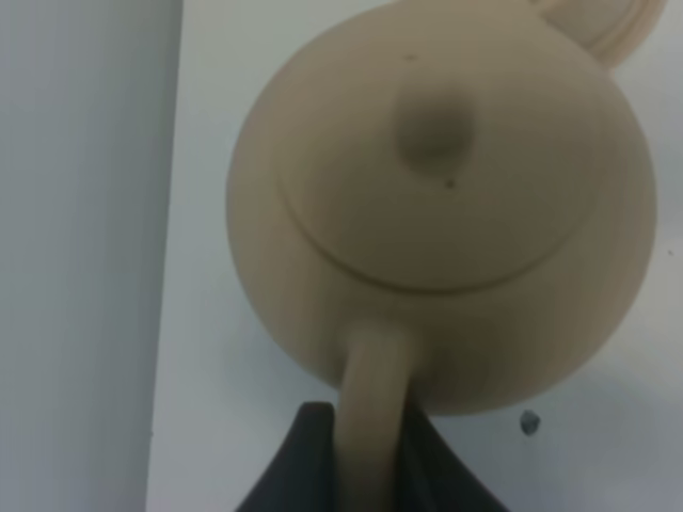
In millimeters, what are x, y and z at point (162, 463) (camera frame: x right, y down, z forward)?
(-73, 87, 271)

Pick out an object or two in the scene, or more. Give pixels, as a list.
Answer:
- squat tan teapot (438, 246)

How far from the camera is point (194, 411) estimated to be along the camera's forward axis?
26.3cm

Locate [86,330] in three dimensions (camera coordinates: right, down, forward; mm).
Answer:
(-117, 35, 303)

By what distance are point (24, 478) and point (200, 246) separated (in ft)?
0.446

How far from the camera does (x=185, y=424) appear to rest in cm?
26.5

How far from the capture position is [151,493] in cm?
27.3

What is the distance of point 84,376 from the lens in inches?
11.75

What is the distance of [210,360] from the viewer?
259 mm

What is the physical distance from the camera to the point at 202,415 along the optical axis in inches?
10.23

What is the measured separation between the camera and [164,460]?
0.270 meters

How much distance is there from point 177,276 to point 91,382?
0.069m

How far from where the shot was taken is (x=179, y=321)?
273mm
